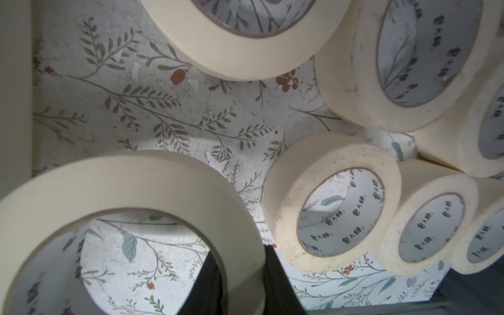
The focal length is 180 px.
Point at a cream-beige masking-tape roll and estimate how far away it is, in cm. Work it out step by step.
Location: (331, 190)
Edge pixels: (266, 178), (385, 228)
Span in pixels = √((385 - 266)² + (228 - 178)²) = 129 px
Actual span ≈ 12.0 cm
Depth = focal length × actual span / span in pixels = 180 × 12.0 / 129 = 16.7 cm
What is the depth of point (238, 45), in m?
0.090
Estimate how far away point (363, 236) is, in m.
0.162
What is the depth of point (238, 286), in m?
0.075
